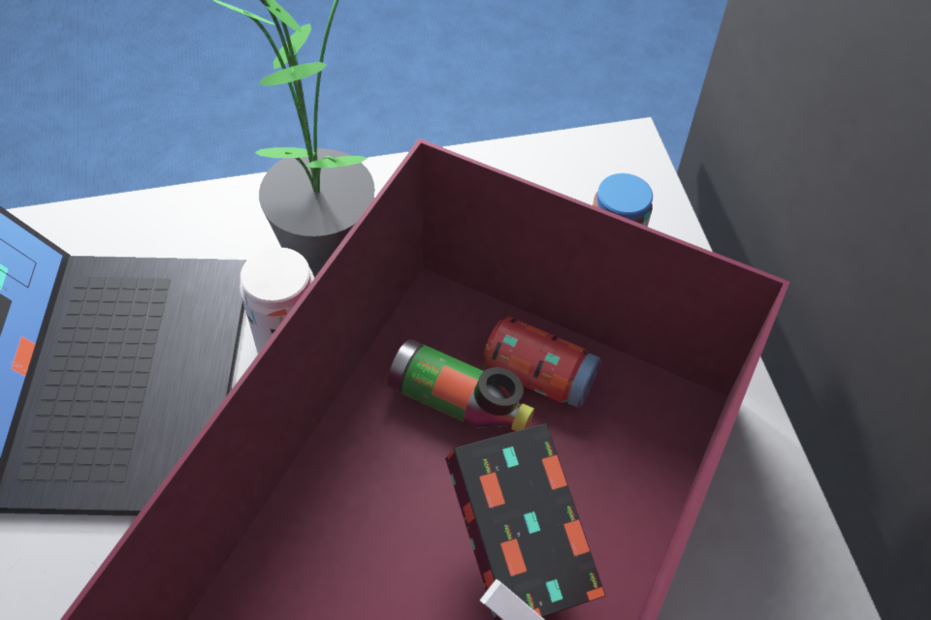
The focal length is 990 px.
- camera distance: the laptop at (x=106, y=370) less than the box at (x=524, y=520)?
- No
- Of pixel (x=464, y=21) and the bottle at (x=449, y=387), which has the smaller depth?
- Measured from the camera, the closer of pixel (x=464, y=21) and the bottle at (x=449, y=387) is the bottle at (x=449, y=387).
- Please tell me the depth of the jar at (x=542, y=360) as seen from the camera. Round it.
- The picture puts the jar at (x=542, y=360) at a depth of 106 centimetres.
